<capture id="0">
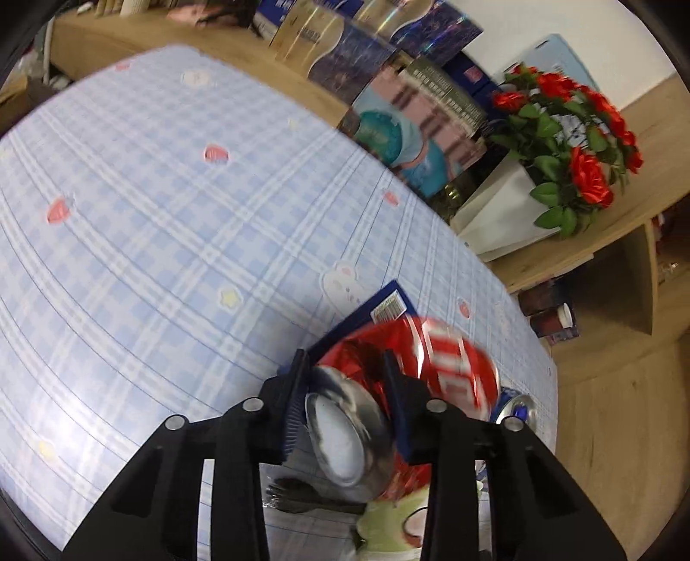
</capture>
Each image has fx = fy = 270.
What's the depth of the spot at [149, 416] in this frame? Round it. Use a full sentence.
The image puts the spot at [149, 416] at a depth of 12 centimeters.
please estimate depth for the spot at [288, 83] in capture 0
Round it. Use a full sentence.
The spot at [288, 83] in capture 0 appears at a camera distance of 39 centimeters.
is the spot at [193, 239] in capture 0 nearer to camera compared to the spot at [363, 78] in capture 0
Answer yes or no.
yes
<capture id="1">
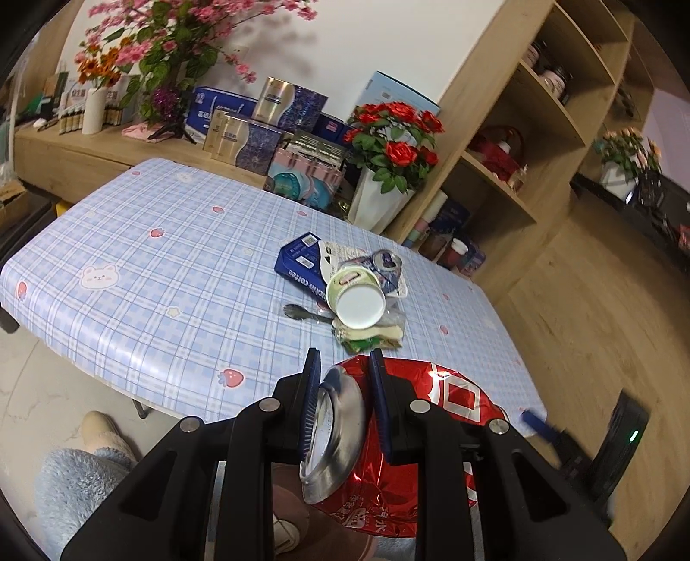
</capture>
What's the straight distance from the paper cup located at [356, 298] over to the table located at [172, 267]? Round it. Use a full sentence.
The segment joining the paper cup located at [356, 298] and the table located at [172, 267] has a length of 28 centimeters.
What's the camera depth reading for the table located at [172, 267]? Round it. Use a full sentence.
The distance from the camera to the table located at [172, 267] is 34 centimeters.
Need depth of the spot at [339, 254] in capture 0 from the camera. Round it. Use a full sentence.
Seen from the camera, the spot at [339, 254] in capture 0 lies at a depth of 25 centimeters.
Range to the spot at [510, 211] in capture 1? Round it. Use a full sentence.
Relative to the camera, the spot at [510, 211] in capture 1 sits at a depth of 88 centimeters.
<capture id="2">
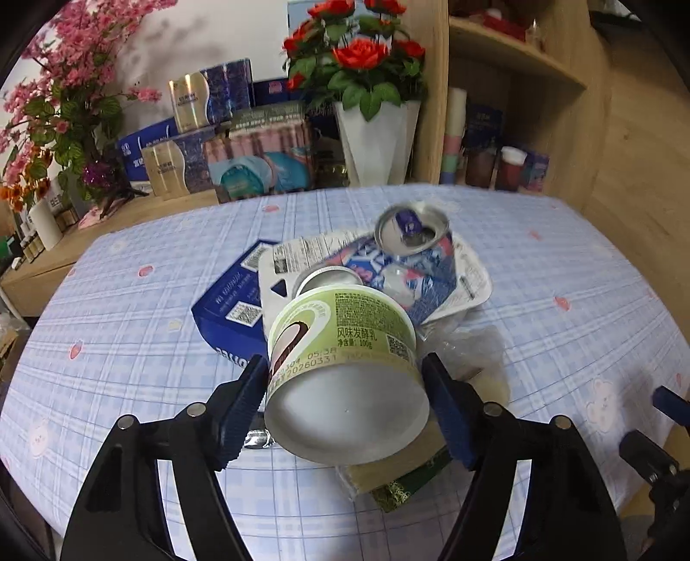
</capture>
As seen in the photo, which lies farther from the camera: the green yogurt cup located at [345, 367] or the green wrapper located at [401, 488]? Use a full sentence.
For the green yogurt cup located at [345, 367] versus the green wrapper located at [401, 488], the deeper object is the green wrapper.
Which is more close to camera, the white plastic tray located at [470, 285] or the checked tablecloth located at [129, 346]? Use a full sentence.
Of the two, the white plastic tray located at [470, 285] and the checked tablecloth located at [129, 346], the one nearest the camera is the white plastic tray.
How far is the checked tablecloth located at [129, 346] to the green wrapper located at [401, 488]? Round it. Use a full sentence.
The distance from the checked tablecloth located at [129, 346] to the green wrapper located at [401, 488] is 29 centimeters.
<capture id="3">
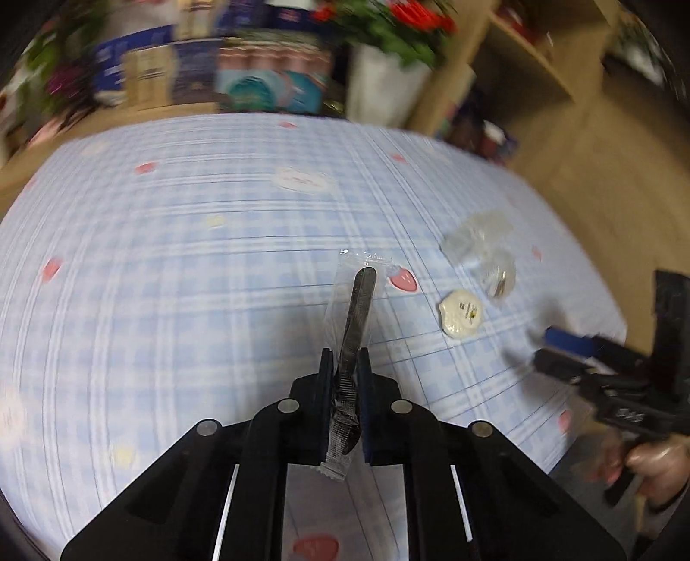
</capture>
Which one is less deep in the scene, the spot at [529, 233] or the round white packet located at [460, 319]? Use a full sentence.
Between the spot at [529, 233] and the round white packet located at [460, 319], the one more in the foreground is the round white packet located at [460, 319].
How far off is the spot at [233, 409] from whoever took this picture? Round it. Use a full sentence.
From the viewpoint of this photo, the spot at [233, 409] is 13 centimeters away.
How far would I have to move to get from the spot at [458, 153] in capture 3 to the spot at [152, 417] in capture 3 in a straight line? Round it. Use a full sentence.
Measured in 3D, the distance from the spot at [458, 153] in capture 3 to the spot at [152, 417] in capture 3 is 68 centimeters.
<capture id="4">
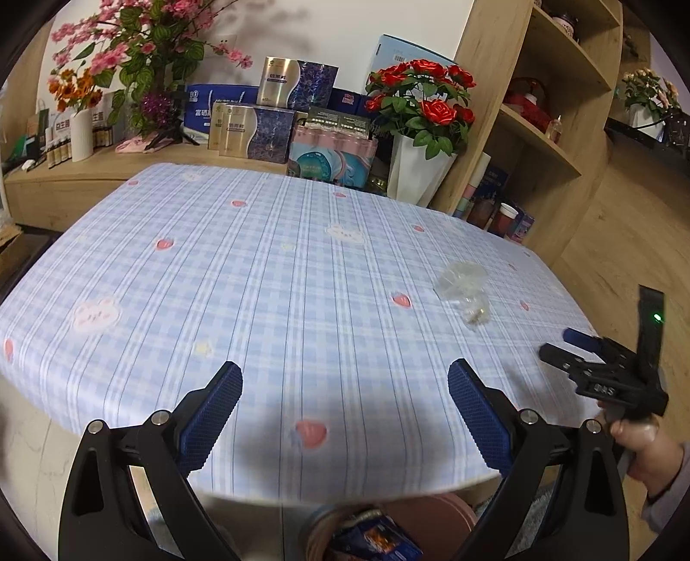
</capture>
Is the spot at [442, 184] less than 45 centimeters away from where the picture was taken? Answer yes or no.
no
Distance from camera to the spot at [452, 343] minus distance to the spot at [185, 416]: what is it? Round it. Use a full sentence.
Behind the spot at [185, 416], at a greater camera distance, sits the spot at [452, 343], by 24 centimeters.
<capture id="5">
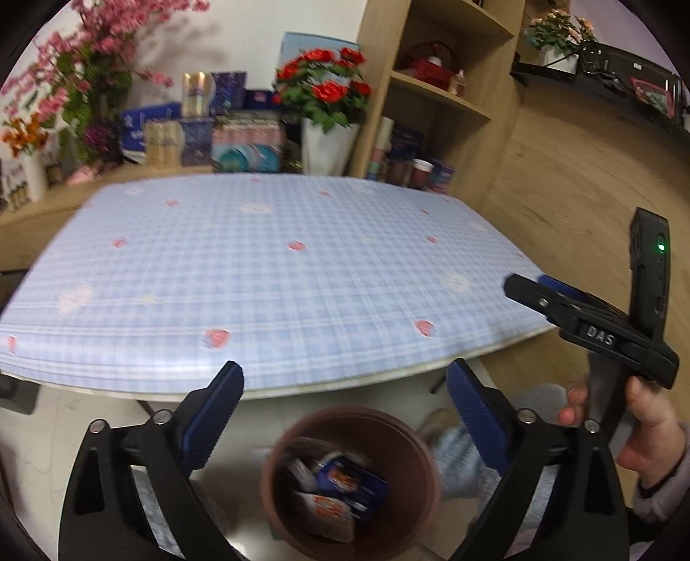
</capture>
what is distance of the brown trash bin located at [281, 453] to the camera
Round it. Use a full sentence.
The camera sees the brown trash bin located at [281, 453] at a depth of 32 centimeters.
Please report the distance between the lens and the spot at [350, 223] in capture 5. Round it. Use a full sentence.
Measured from the camera, the spot at [350, 223] in capture 5 is 52 centimeters away.
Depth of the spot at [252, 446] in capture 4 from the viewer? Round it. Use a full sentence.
The depth of the spot at [252, 446] in capture 4 is 16 centimeters.
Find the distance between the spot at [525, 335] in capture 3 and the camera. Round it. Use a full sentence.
The spot at [525, 335] in capture 3 sits 22 centimeters from the camera.
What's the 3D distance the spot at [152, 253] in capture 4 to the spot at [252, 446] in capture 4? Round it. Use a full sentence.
Going straight from the spot at [152, 253] in capture 4 to the spot at [252, 446] in capture 4 covers 26 centimeters.
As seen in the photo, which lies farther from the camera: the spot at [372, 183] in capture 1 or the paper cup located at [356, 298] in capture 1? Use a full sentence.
In terms of distance to the camera, between the spot at [372, 183] in capture 1 and the paper cup located at [356, 298] in capture 1 the larger belongs to the spot at [372, 183] in capture 1.
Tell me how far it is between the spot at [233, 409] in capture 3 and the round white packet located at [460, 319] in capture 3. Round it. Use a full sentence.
The Euclidean distance from the spot at [233, 409] in capture 3 to the round white packet located at [460, 319] in capture 3 measures 17 centimeters.
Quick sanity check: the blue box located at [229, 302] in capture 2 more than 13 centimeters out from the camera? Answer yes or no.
yes
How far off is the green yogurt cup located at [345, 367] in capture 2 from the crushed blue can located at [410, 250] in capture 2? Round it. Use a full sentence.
The crushed blue can located at [410, 250] in capture 2 and the green yogurt cup located at [345, 367] in capture 2 are 11 centimeters apart.
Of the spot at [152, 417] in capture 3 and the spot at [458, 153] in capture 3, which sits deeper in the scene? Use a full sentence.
When the spot at [152, 417] in capture 3 and the spot at [458, 153] in capture 3 are compared by camera distance, the farther is the spot at [458, 153] in capture 3.
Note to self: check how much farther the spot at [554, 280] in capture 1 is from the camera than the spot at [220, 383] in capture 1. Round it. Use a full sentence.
How much farther the spot at [554, 280] in capture 1 is than the spot at [220, 383] in capture 1 from the camera: 47 centimeters.
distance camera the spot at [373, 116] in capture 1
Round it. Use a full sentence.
The distance from the camera to the spot at [373, 116] in capture 1 is 60 centimeters.
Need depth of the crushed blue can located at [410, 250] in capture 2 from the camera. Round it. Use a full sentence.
From where the picture was taken, the crushed blue can located at [410, 250] in capture 2 is about 18 centimeters away.
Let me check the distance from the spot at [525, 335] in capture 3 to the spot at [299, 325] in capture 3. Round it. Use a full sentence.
A string stretched from the spot at [525, 335] in capture 3 to the spot at [299, 325] in capture 3 would measure 22 centimeters.
